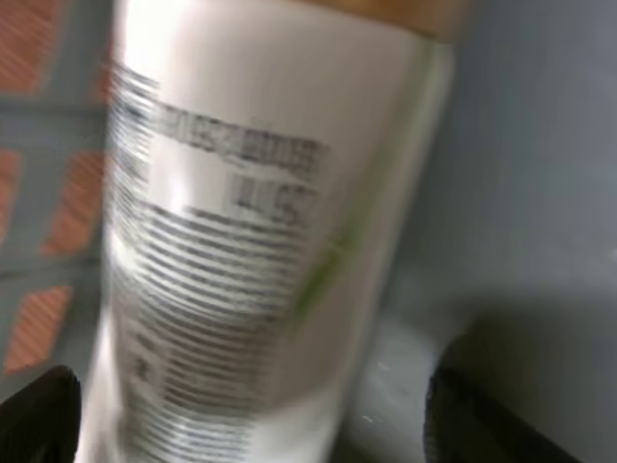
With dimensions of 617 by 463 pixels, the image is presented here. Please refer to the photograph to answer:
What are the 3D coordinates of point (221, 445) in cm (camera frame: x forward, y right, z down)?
(8.3, -1.5, 3.6)

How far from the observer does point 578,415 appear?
0.326 ft

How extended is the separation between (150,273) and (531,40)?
7.6 cm

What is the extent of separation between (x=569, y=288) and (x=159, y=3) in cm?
8.5

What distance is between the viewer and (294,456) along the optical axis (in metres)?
0.091

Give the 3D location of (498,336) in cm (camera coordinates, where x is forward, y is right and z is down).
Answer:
(10.2, 3.7, 2.1)

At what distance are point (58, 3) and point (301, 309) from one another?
6.2cm

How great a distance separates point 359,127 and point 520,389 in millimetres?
66

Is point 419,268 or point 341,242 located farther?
point 419,268

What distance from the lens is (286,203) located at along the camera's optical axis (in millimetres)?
69

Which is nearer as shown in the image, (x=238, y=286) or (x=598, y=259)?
(x=238, y=286)

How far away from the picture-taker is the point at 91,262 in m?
0.114

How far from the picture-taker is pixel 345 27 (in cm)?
6.3

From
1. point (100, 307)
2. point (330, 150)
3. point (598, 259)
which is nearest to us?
point (330, 150)

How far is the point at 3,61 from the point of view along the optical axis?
0.230 feet

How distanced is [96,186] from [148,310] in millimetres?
39

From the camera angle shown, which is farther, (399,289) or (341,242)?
(399,289)

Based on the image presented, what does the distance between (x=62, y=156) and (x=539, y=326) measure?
0.317 feet

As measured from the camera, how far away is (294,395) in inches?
3.31

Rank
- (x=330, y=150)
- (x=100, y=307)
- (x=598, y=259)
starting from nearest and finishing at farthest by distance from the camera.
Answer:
(x=330, y=150) → (x=598, y=259) → (x=100, y=307)

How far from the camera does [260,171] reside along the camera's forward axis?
67mm

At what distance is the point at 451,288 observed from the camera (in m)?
0.103

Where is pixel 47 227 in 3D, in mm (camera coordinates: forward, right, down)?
(97, -55, -1)
